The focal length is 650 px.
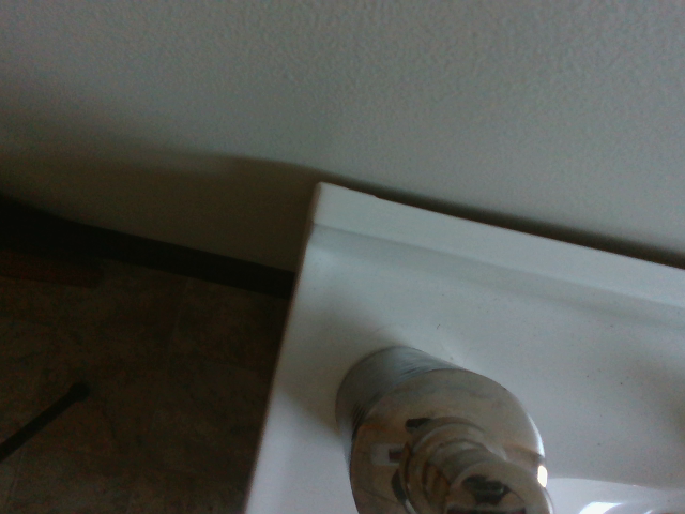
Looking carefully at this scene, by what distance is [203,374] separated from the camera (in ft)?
3.54

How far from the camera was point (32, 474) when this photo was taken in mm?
1053

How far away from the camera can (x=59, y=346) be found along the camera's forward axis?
106.3 centimetres

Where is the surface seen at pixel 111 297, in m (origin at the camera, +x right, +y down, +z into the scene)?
(-0.381, 0.076, 1.073)

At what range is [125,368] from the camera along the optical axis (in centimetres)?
106.8

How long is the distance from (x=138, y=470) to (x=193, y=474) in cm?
8.8

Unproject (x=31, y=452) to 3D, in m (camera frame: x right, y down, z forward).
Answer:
(-0.502, 0.325, 1.054)

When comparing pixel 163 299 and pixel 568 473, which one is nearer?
pixel 568 473

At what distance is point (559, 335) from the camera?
346 millimetres

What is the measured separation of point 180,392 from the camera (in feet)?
3.52

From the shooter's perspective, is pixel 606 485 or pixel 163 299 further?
pixel 163 299

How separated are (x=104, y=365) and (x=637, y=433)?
905mm

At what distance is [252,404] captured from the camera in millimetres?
1085

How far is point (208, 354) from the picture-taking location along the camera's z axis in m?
1.08

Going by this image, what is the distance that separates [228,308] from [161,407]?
19.2 cm

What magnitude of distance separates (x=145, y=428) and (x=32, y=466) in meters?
0.19

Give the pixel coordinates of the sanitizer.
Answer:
[442, 442]
